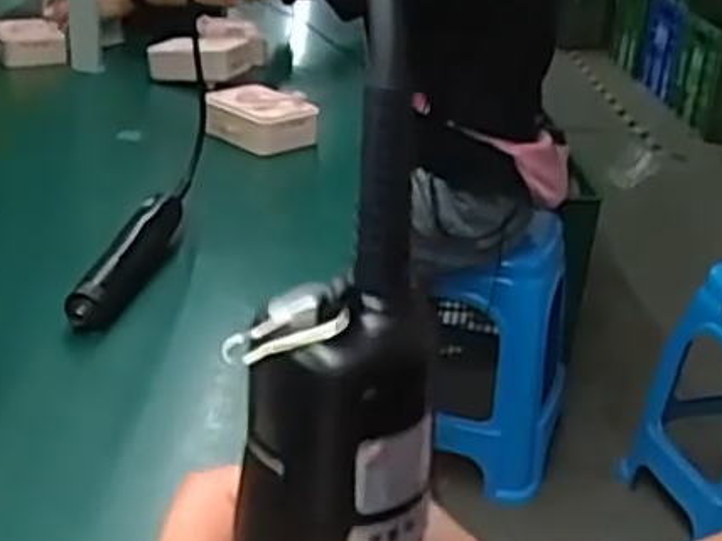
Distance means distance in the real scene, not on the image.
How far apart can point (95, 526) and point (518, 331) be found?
123.5 cm

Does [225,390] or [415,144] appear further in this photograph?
[415,144]

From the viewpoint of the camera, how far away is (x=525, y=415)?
5.901 feet

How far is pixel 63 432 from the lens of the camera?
66.3cm

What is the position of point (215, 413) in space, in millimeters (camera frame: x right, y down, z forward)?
(-104, 102, 695)

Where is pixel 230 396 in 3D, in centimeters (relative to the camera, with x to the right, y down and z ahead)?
(-9.5, 9.1, 70.5)

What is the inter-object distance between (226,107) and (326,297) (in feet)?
3.365

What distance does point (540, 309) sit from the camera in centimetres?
173.4

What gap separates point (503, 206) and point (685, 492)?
25.80 inches

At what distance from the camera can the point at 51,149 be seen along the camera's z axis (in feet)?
4.964

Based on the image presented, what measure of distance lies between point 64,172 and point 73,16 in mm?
235

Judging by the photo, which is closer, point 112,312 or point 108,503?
point 108,503

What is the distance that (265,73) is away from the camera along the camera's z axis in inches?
59.04

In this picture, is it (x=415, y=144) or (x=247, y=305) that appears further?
(x=415, y=144)

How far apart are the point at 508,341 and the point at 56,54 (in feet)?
2.879

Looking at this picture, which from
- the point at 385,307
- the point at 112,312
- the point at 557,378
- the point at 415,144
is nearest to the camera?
the point at 385,307

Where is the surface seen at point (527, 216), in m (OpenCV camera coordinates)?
(0.266, -0.086, 1.613)

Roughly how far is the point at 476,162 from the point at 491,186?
0.055m

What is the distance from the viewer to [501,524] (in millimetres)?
1750

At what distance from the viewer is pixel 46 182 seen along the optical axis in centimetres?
152.4

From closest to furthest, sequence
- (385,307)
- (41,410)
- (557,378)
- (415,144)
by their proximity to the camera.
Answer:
1. (385,307)
2. (41,410)
3. (415,144)
4. (557,378)

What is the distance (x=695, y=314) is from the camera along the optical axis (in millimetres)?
1703

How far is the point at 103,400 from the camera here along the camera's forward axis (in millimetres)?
702
